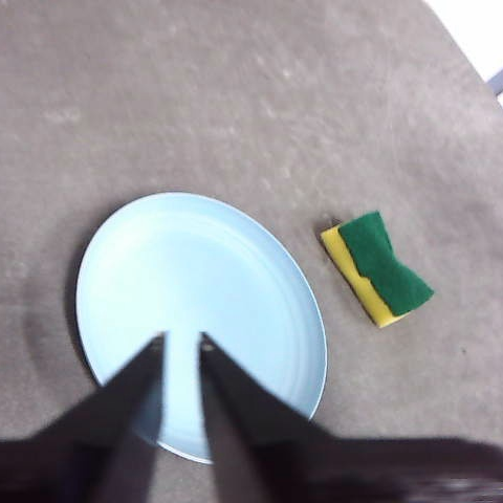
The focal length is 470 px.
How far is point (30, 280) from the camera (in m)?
0.319
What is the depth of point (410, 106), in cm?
70.8
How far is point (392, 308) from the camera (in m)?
0.431
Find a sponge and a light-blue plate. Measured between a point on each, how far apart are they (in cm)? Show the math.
Sponge: at (389, 288), depth ~ 43.2 cm
Light-blue plate: at (177, 264), depth ~ 37.5 cm
Offset in the image plane ~ 19.2 cm
Depth offset = 43.2 - 37.5 = 5.7 cm
Distance = sqrt(offset in the image plane**2 + depth offset**2) = sqrt(19.2**2 + 5.7**2) = 20.0 cm
